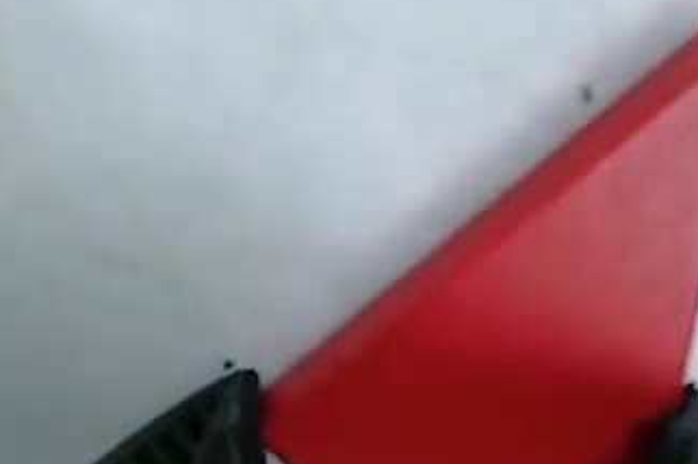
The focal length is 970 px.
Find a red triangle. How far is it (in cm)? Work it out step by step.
Position in the image: (464, 419)
Edge pixels: (363, 312), (680, 383)
Apparent span = sqrt((680 - 363)**2 + (383 - 312)**2) = 325 px
True span ~ 3.9 cm
Distance = focal length * true span / apparent span = 970 * 3.9 / 325 = 11.6 cm
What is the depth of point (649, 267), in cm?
11.0
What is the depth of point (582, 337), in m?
0.113
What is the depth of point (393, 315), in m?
0.112
